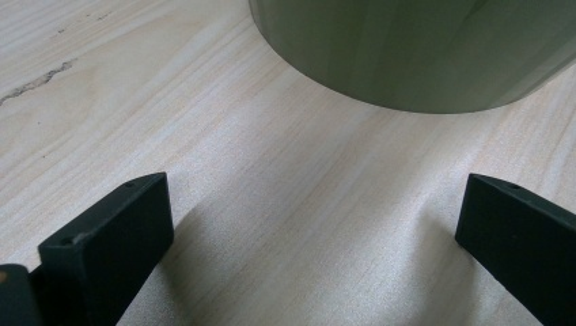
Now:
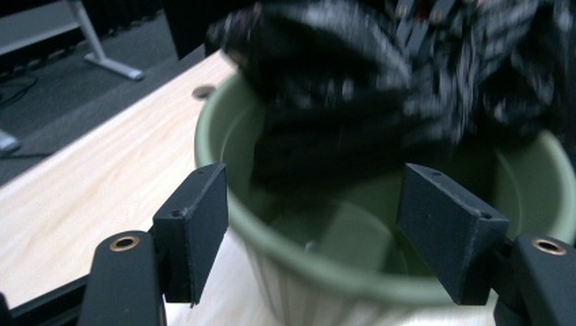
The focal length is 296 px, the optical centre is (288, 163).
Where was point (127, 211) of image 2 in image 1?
out of view
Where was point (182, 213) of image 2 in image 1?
on the gripper
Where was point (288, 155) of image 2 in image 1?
out of view
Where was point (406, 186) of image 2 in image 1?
on the gripper
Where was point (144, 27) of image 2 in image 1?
out of view
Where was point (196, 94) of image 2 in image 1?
out of view
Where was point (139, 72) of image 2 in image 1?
out of view
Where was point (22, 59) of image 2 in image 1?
out of view
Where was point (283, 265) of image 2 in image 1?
moved
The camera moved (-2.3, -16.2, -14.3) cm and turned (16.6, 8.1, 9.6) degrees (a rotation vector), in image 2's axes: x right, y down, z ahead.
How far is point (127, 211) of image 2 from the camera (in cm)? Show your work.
In image 1: out of view, so can't triangulate
Depth by eye ≈ 36.8 cm
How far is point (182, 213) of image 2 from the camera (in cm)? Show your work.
In image 1: it moves with the camera, so can't triangulate
Depth by eye ≈ 7.0 cm
